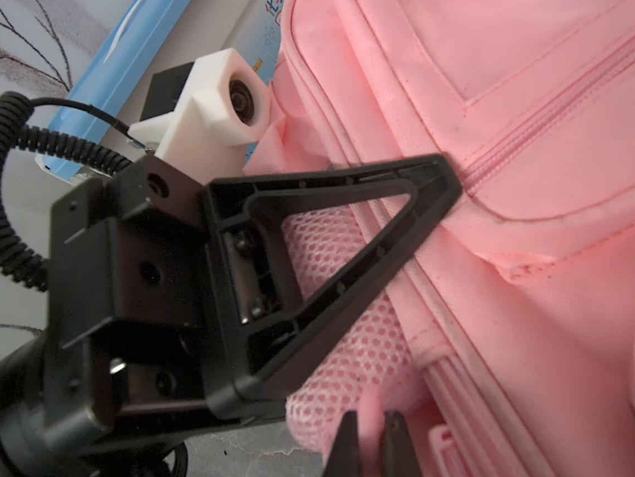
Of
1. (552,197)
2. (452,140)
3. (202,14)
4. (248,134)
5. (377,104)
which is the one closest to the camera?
(552,197)

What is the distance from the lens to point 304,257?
13.1 cm

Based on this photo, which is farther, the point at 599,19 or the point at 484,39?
the point at 484,39

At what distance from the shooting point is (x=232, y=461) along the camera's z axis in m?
0.324

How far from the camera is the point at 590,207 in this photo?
9.3 centimetres

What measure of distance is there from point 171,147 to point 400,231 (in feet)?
0.336

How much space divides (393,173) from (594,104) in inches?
2.51

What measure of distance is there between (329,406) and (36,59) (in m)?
0.591

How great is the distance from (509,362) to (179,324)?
88mm

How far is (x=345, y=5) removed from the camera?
0.164 m

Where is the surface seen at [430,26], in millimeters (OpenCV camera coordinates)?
(50, -87, 157)

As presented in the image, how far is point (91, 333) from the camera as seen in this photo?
3.83 inches

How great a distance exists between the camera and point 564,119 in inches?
4.10

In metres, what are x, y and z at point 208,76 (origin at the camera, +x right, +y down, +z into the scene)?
(-0.045, -0.065, 0.166)

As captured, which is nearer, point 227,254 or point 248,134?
point 227,254

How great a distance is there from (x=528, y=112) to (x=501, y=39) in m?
0.046

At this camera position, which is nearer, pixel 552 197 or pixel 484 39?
pixel 552 197

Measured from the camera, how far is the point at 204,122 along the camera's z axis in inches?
6.69

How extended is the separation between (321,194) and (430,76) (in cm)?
6.4

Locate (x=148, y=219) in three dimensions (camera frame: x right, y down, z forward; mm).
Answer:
(-46, -5, 112)

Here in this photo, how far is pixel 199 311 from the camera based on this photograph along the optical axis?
0.369ft

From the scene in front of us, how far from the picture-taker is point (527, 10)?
139mm

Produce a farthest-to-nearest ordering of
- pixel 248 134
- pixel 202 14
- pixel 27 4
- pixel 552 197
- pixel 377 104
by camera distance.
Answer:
1. pixel 27 4
2. pixel 202 14
3. pixel 248 134
4. pixel 377 104
5. pixel 552 197
